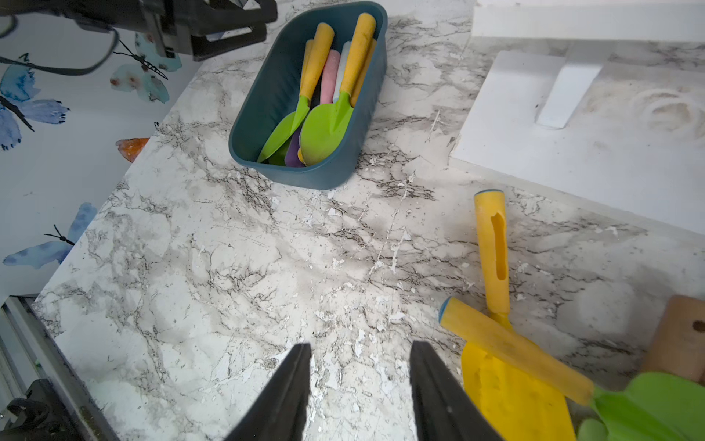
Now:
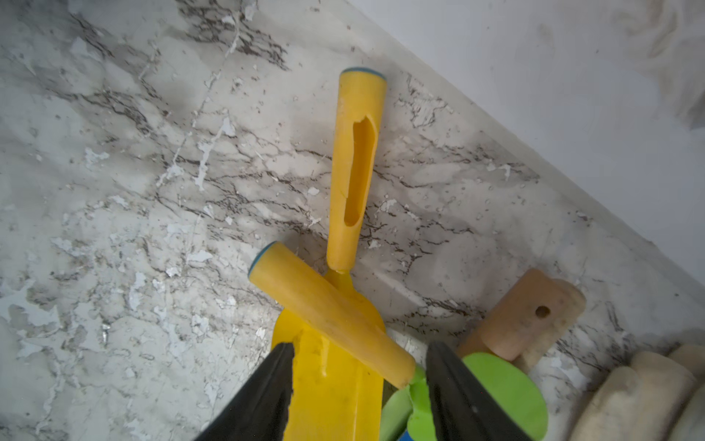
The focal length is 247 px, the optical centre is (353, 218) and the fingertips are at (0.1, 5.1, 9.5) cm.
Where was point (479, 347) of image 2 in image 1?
[655, 369]
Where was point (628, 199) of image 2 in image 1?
out of view
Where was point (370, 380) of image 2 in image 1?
[553, 409]
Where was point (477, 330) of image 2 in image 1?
[645, 363]
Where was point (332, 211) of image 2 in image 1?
[486, 272]
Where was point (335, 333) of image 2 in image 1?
[513, 353]
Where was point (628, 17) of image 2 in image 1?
[662, 122]
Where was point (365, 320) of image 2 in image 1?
[533, 345]
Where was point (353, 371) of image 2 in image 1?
[535, 405]
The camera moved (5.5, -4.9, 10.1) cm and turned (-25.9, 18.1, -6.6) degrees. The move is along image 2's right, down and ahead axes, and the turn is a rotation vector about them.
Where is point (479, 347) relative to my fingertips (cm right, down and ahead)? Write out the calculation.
Same point in image 1: (655, 369)
Lens distortion: small
Without the rotation = (655, 369) rotated by (25.9, -18.1, 6.6) degrees = (480, 243)
Disparity in y = 243 - 347 = -104 px
Pixels from centre = 243 - 218 = 25 px
Depth = (focal length * move down - pixels from centre * move ahead) / disparity = (247 * (-4.9) - 25 * 10.1) / (-104) = (-1210.3 - 252.5) / (-104) = -1462.8 / (-104) = 14.1 cm
Right of the camera: about 7.2 cm
Down from the camera: about 6.8 cm
Offset = (right, down, depth) - fingertips = (7.2, 6.8, 14.1) - (0.1, 5.1, 9.5) = (7.1, 1.7, 4.6) cm
If I closed now, would that point be between the fingertips? no
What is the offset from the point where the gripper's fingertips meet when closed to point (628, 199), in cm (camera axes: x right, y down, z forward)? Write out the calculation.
Same point in image 1: out of view, so can't triangulate
Depth: about 15.0 cm
Right of the camera = (x - centre x) * depth / focal length = (628 - 353) * 15.0 / 247 = 16.7 cm
Down from the camera = (y - centre y) * depth / focal length = (199 - 218) * 15.0 / 247 = -1.2 cm
Offset = (right, down, depth) - fingertips = (16.7, -1.2, 15.0) - (0.1, 5.1, 9.5) = (16.6, -6.3, 5.5) cm
If I closed now, would that point be between the fingertips? no
